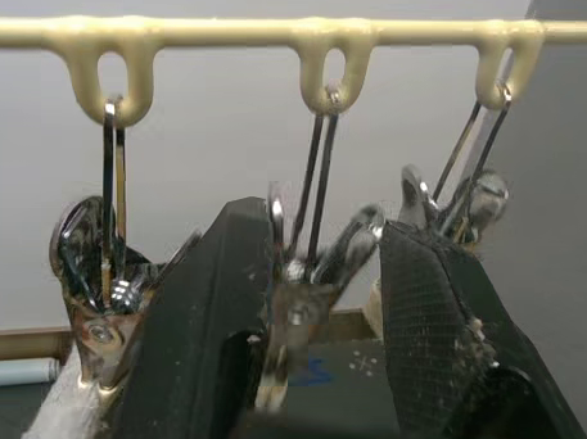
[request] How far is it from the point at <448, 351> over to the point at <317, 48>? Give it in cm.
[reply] about 6.9 cm
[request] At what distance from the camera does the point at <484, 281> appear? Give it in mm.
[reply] about 80 mm
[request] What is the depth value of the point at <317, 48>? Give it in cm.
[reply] about 10.9 cm
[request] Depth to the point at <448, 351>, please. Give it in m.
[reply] about 0.071 m
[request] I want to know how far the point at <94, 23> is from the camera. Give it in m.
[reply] about 0.102 m
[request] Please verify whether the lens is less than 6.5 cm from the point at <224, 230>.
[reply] nope
